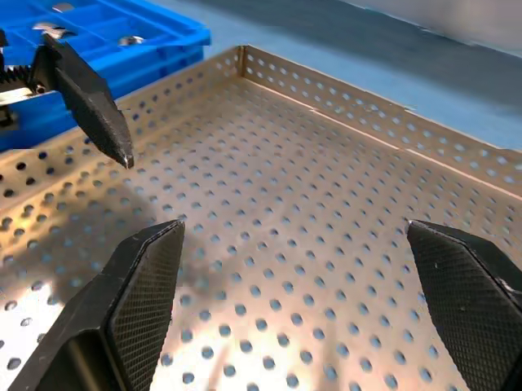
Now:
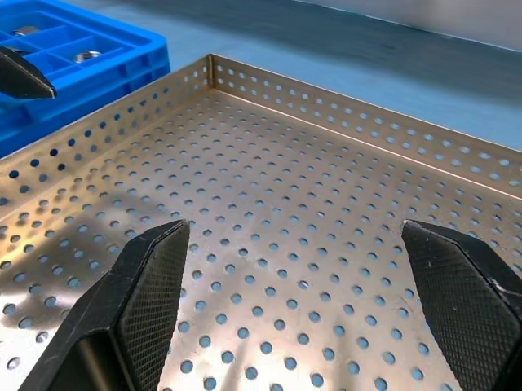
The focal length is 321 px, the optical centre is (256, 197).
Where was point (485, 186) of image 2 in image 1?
[500, 189]
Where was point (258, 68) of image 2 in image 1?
[287, 60]
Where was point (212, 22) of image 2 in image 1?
[239, 12]
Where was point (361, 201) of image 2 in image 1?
[381, 195]
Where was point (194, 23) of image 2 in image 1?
[222, 11]
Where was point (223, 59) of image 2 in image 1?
[254, 49]
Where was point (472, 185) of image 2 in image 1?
[487, 188]
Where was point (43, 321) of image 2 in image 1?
hidden
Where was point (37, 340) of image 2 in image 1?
hidden
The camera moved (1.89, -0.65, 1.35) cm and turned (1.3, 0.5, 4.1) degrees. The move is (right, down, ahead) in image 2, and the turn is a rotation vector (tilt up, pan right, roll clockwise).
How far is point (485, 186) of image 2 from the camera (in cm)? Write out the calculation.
Same point in image 1: (500, 189)
Lens distortion: small
Without the rotation = (500, 189) rotated by (-1.3, -0.5, -4.1) degrees = (494, 179)
Disparity in x = 494 - 485 = 9 px, too small to triangulate
Depth by eye ≈ 27.8 cm
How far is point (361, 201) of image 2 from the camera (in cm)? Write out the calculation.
Same point in image 1: (381, 195)
Lens distortion: small
Without the rotation = (381, 195) rotated by (-1.3, -0.5, -4.1) degrees = (378, 193)
Disparity in x = 378 - 361 = 17 px
Pixels from centre = 378 - 256 = 122 px
Depth = (focal length × move right - pixels from centre × move ahead) / disparity = (321 × 1.89 - 122 × 1.35) / 17 = (606.69 - 164.7) / 17 = 441.99 / 17 = 26.0 cm
